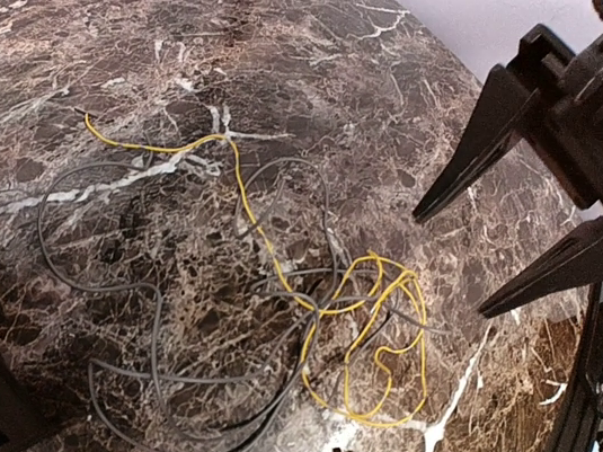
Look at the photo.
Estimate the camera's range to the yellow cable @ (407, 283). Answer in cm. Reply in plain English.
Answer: The yellow cable @ (407, 283) has a depth from the camera of 22.7 cm.
